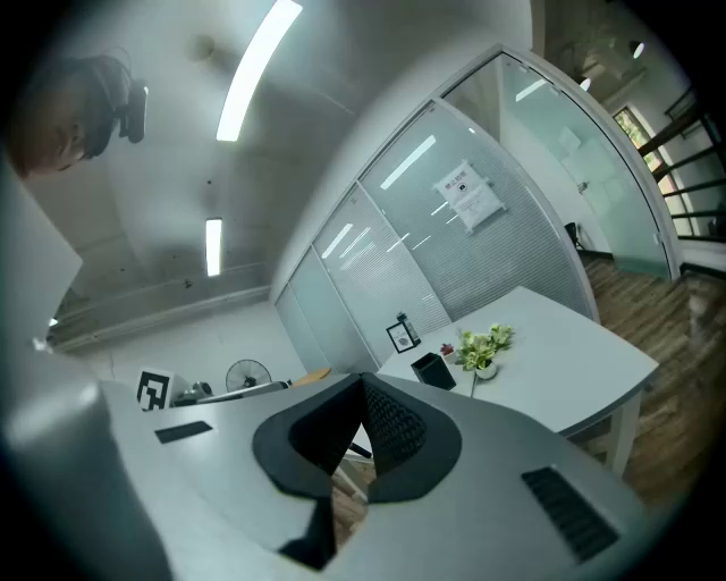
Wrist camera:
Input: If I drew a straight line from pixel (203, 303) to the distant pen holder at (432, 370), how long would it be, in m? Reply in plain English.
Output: Going straight from pixel (203, 303) to the distant pen holder at (432, 370) covers 3.92 meters.
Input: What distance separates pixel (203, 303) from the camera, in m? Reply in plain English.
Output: Pixel (203, 303) appears at a camera distance of 2.61 meters.
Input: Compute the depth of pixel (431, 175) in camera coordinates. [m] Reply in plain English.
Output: In this image, the depth of pixel (431, 175) is roughly 1.22 meters.
